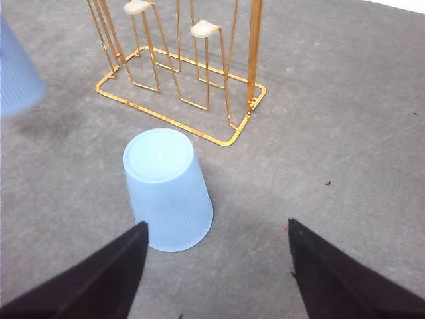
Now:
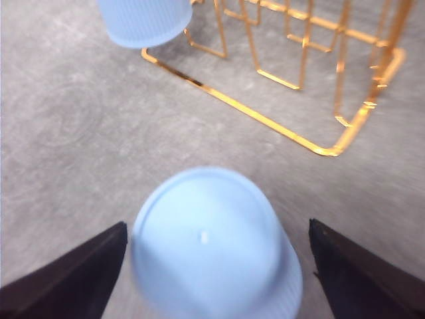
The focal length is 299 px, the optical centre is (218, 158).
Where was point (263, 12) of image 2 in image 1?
[182, 64]
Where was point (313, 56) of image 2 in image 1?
[214, 91]
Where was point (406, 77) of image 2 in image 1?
[267, 102]
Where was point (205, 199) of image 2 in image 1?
[157, 139]
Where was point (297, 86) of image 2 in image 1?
[205, 107]
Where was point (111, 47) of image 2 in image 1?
[70, 85]
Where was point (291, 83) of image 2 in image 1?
[201, 106]
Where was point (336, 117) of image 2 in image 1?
[230, 124]
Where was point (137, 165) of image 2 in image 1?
[99, 160]
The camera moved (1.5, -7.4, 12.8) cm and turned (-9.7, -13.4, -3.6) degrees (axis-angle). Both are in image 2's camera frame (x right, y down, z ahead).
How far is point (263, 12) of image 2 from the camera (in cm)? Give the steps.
In image 1: (182, 64)
Lens distortion: small
Corrected for the turn = (182, 64) rotated by (9.7, 13.4, 3.6) degrees = (260, 4)
Parallax in y = 4 − 12 = -8 px, too small to triangulate
Depth ≈ 32.1 cm
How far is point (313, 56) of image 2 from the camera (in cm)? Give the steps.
In image 1: (214, 91)
Lens distortion: small
Corrected for the turn = (214, 91) rotated by (9.7, 13.4, 3.6) degrees = (293, 34)
Parallax in y = 34 − 56 = -22 px
Pixels from centre = 34 − 158 = -124 px
Depth = (focal length × move down − pixels from centre × move ahead) / parallax = (299 × (-7.4) − (-124) × 12.8) / (-22) = (-2212.6 − (-1587.2)) / (-22) = -625.4 / (-22) = 28.4 cm
